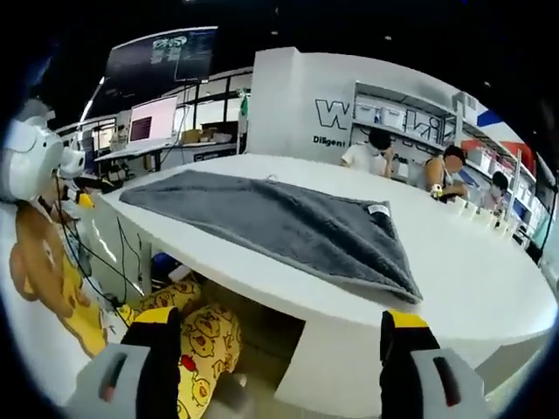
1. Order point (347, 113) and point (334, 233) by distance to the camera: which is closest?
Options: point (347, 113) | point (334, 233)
point (334, 233)
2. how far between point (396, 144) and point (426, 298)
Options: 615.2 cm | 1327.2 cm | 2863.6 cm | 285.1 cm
285.1 cm
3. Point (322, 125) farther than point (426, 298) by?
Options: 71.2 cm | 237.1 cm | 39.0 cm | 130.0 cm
237.1 cm
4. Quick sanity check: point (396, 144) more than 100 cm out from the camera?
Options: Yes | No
Yes
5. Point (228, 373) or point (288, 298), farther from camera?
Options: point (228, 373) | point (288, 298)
point (228, 373)
